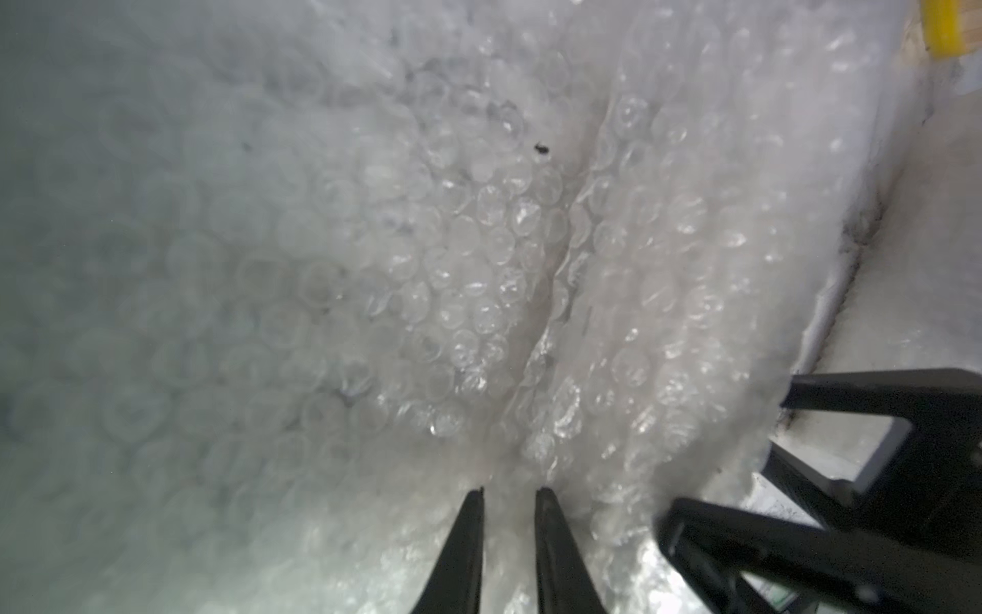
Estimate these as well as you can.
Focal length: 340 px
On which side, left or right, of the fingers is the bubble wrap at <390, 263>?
left

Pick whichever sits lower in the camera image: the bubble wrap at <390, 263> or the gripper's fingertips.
The gripper's fingertips

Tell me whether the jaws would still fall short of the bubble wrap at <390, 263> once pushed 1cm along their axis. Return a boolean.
True

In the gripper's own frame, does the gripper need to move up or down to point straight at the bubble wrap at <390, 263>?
Up

